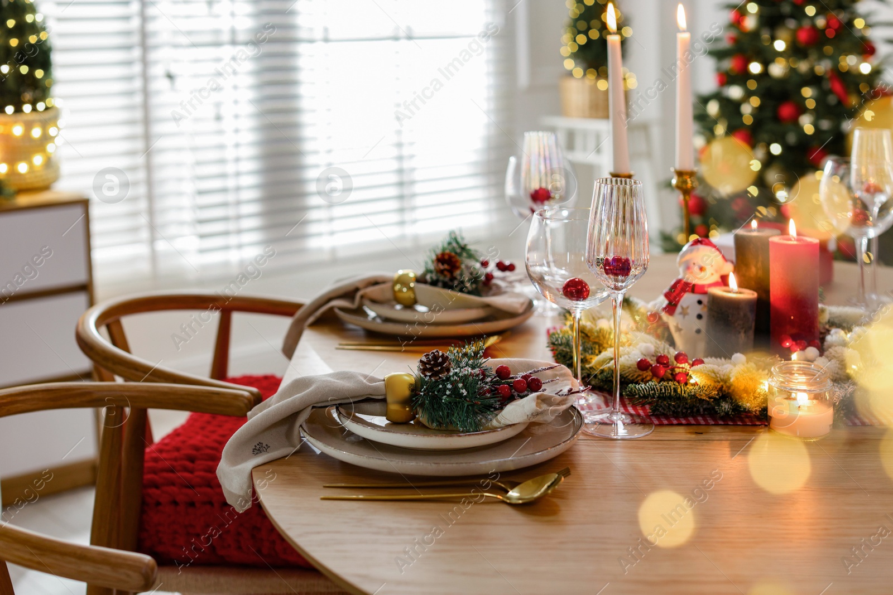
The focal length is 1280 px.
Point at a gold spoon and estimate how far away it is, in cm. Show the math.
Pixel: (453, 483)
Endpoints: (322, 486), (569, 474)
Span in the image = √((569 − 322)² + (486 − 474)²) = 247 px
Actual span ≈ 22.3 cm
Distance = focal length × actual span / span in the image = 1280 × 22.3 / 247 = 115.6 cm
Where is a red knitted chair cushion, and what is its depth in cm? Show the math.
Pixel: (202, 502)
Endpoints: (190, 415), (218, 565)
Span in the image = √((218 − 190)² + (565 − 415)²) = 153 px
Actual span ≈ 17.6 cm
Distance = focal length × actual span / span in the image = 1280 × 17.6 / 153 = 147.2 cm
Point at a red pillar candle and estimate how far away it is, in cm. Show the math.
Pixel: (794, 287)
Endpoints: (788, 352), (792, 219)
Span in the image = √((792 − 788)² + (352 − 219)²) = 133 px
Actual span ≈ 14.0 cm
Distance = focal length × actual span / span in the image = 1280 × 14.0 / 133 = 134.7 cm
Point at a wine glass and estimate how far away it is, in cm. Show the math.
Pixel: (617, 276)
Endpoints: (617, 178), (617, 436)
Span in the image = 436 − 178 = 258 px
Actual span ≈ 25.0 cm
Distance = focal length × actual span / span in the image = 1280 × 25.0 / 258 = 124.0 cm
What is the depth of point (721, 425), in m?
1.291
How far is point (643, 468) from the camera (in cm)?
119.0
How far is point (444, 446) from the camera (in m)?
1.177
